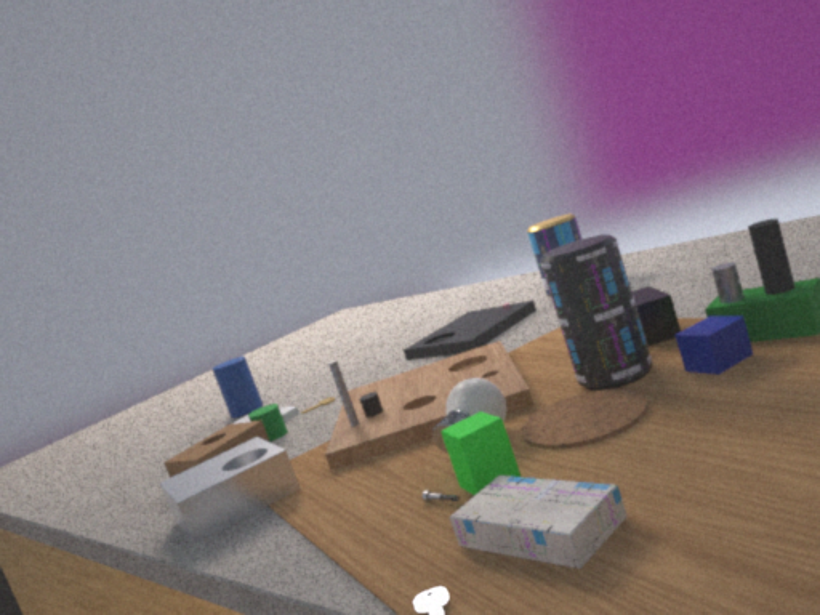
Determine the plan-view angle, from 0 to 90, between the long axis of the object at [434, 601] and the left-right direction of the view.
Approx. 82°

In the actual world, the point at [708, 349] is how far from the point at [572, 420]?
Approx. 12.0 cm

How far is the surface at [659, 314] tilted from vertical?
Approx. 0°

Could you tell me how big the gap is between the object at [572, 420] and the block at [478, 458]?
Approx. 3.4 cm

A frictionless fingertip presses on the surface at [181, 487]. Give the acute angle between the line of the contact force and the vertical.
Approx. 0°

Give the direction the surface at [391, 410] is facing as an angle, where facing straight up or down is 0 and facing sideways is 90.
Approx. 1°

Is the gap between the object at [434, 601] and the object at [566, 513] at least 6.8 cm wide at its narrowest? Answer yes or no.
No

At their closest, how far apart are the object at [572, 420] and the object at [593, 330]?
Approx. 0.7 cm

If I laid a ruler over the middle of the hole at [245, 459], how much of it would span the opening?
Approx. 4.2 cm

